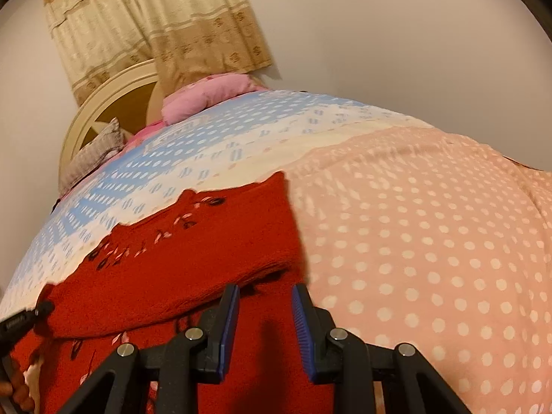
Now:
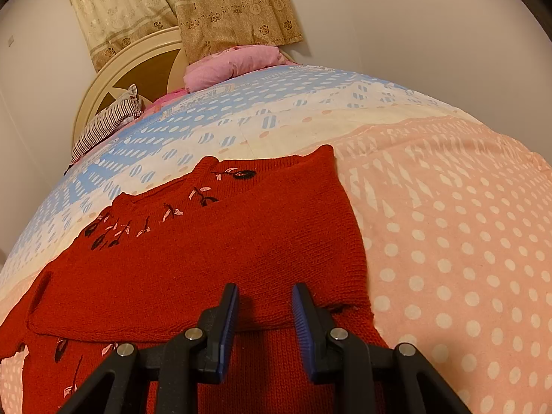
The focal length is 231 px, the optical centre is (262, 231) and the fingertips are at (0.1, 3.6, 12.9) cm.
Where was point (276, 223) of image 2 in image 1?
[242, 237]
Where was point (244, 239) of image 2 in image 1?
[220, 252]
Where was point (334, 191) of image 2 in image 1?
[284, 208]
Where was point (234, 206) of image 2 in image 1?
[210, 226]
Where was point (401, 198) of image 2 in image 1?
[333, 204]
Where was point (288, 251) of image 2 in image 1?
[254, 260]
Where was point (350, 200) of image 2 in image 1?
[293, 212]
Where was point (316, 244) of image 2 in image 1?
[273, 253]
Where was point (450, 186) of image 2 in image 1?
[378, 189]
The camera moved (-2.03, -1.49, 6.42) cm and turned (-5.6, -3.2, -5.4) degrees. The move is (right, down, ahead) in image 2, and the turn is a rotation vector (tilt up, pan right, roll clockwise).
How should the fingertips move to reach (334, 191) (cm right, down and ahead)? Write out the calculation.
Same point in image 1: (284, 208)
Lens distortion: too large to triangulate
Depth ≈ 17.1 cm
Right of the camera ≈ 5.6 cm
Down from the camera ≈ -3.0 cm
Offset = (right, down, depth) − fingertips = (5.6, -3.0, 17.1) − (0.1, 3.6, 12.9) = (5.5, -6.6, 4.2) cm
Would the fingertips close on that exact spot? no
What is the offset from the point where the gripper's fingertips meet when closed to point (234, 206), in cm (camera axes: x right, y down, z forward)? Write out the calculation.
Same point in image 1: (210, 226)
Lens distortion: too large to triangulate
Depth ≈ 20.0 cm
Right of the camera = (x − centre x) × depth / focal length = (234 − 262) × 20.0 / 231 = -2.4 cm
Down from the camera = (y − centre y) × depth / focal length = (206 − 231) × 20.0 / 231 = -2.2 cm
Offset = (right, down, depth) − fingertips = (-2.4, -2.2, 20.0) − (0.1, 3.6, 12.9) = (-2.5, -5.8, 7.1) cm
Would the fingertips close on that exact spot? no
